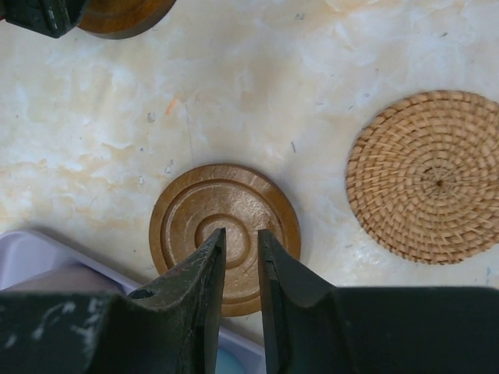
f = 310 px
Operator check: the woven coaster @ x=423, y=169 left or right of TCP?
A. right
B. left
A.
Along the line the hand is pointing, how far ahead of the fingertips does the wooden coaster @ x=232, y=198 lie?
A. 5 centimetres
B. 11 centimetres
A.
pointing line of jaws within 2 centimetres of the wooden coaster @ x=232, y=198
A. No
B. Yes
A.
